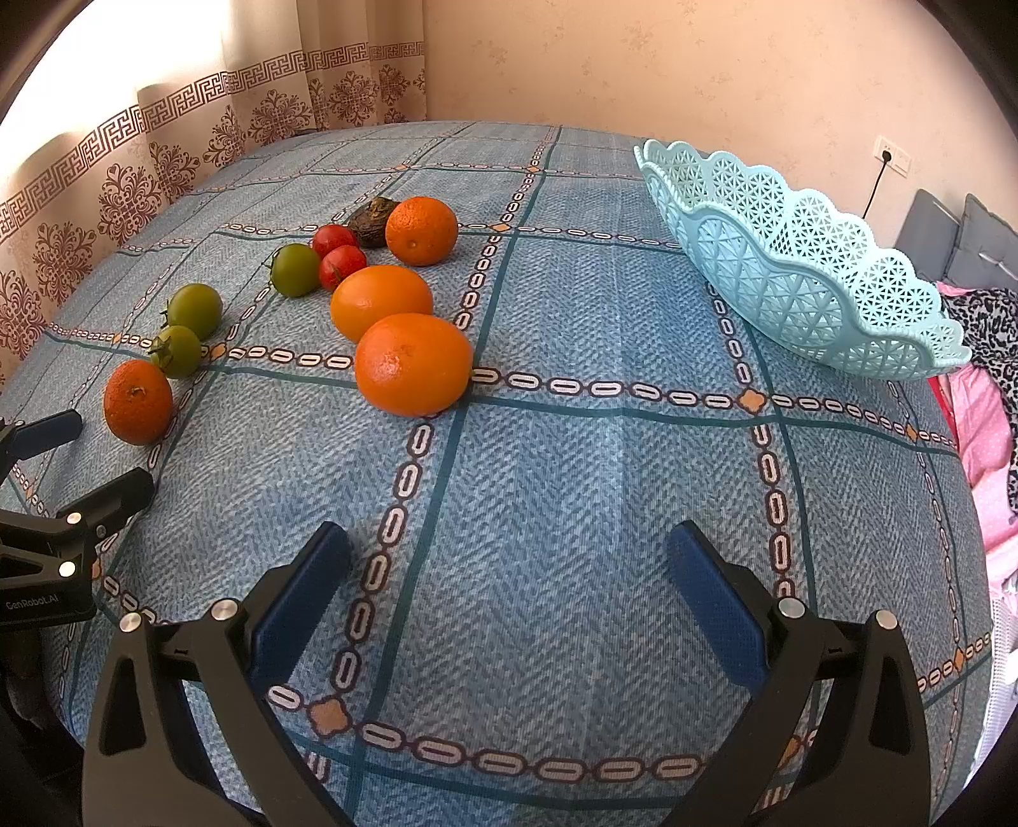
With the orange at (411,363) as the goal, is the required motion of the light blue lattice basket at (800,268) to the left or to the right in the image? -> Left.
With fingers that open to 20 millimetres, is the orange at (411,363) narrow enough for the gripper to close around it? -> No.
